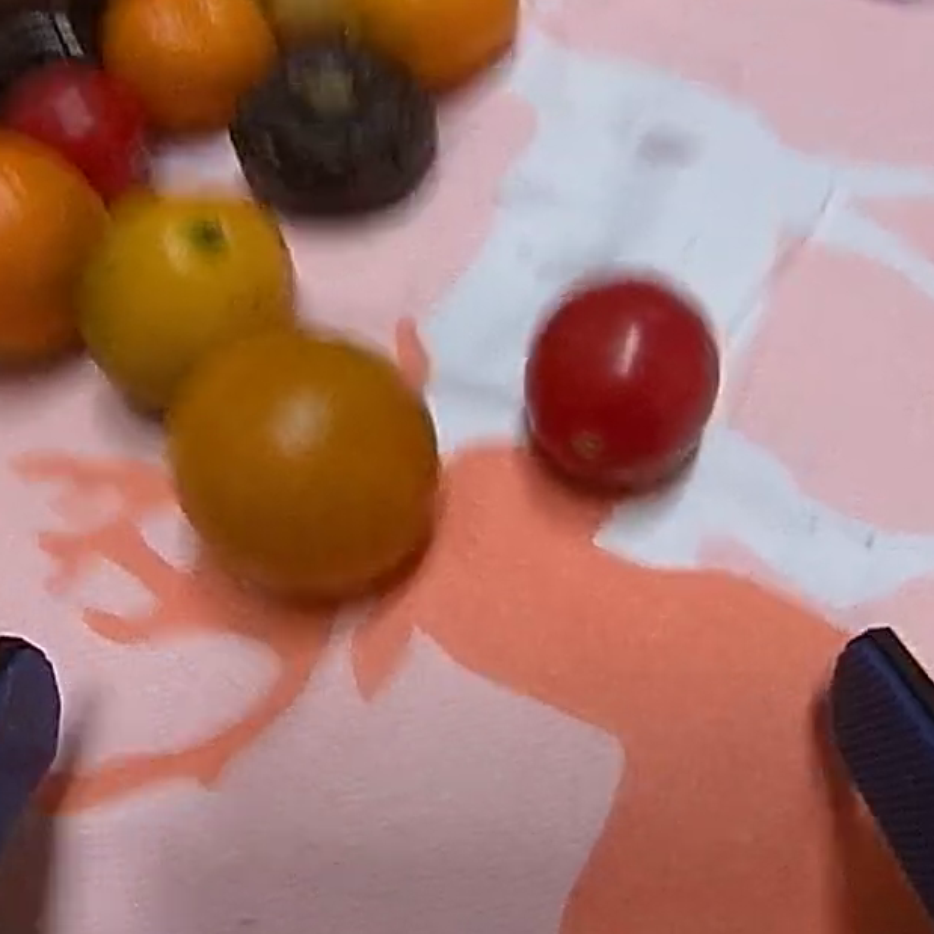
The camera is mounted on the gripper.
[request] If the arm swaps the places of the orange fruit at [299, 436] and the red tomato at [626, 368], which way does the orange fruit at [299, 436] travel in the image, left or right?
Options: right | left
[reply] right
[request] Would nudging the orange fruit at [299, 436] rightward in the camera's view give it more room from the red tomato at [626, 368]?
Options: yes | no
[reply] no
